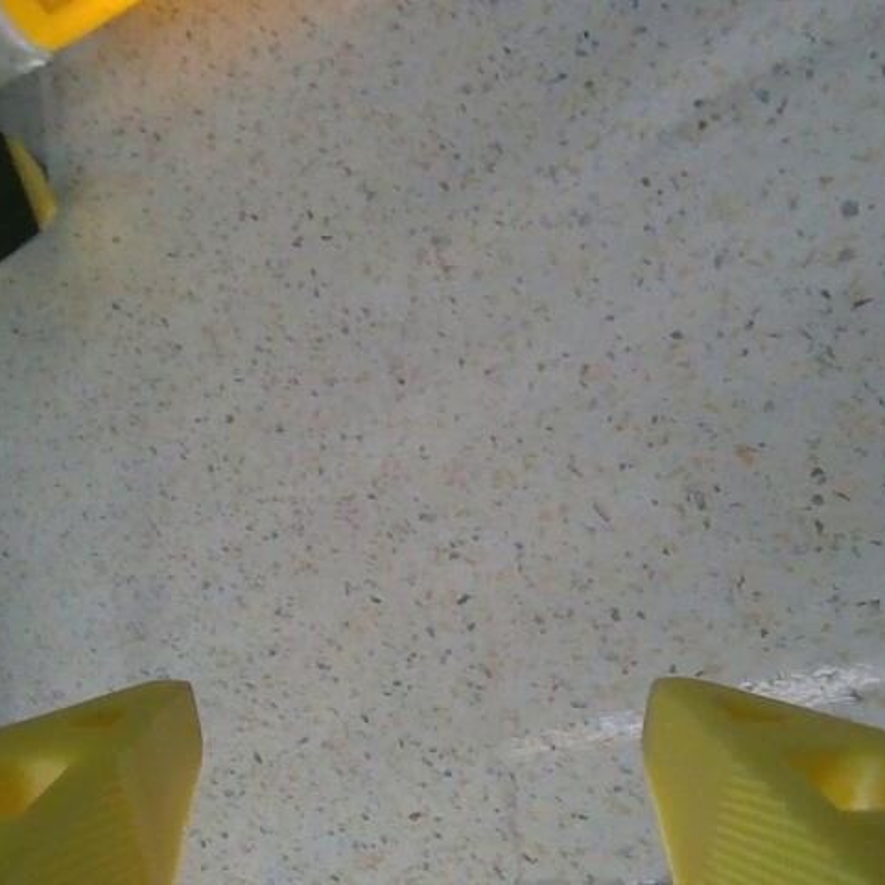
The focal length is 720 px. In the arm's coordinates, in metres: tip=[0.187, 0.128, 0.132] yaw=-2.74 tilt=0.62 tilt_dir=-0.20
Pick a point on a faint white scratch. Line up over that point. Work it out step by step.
Faint white scratch: pixel (826, 686)
Going straight down, the gripper lands at: (649, 525)
Error right in the image ≈ 0.045 m
Error up in the image ≈ -0.038 m
Image right, in the arm's axes = (cos(yaw), sin(yaw)) = (cos(-2.74), sin(-2.74)) = (-0.920, -0.391)
Image up, in the arm's axes = (-sin(yaw), cos(yaw)) = (0.391, -0.920)
Move = error right × image right + error up × image up = 0.045 × (-0.920, -0.391) + (-0.038) × (0.391, -0.920) = (-0.056, 0.017) m
Goal = tip + move = (0.187, 0.128) + (-0.056, 0.017) = (0.131, 0.145) m
Distance to move = √((-0.056)² + 0.017²) = 0.059 m
Lined up already (within 0.02 m)? 0.059 ≥ 0.02, so no
